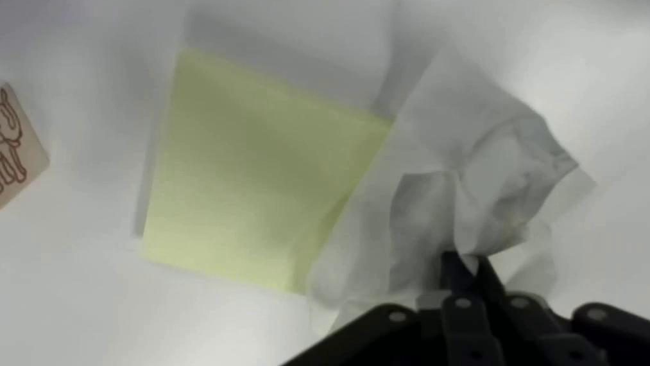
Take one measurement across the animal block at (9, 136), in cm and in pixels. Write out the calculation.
Physical size ≈ 3.7 cm
Opposite edges: (9, 84), (9, 202)
Size in the image = 202 - 84 = 118 px
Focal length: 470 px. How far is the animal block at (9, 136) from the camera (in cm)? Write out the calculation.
Distance from the camera = focal length · physical size / size in the image = 470 · 3.7 / 118 = 14.7 cm
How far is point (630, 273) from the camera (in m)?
0.21
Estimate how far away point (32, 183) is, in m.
0.16
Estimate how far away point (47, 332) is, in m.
0.20
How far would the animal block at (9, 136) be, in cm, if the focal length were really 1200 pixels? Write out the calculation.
Distance from the camera = focal length · physical size / size in the image = 1200 · 3.7 / 118 = 37.6 cm
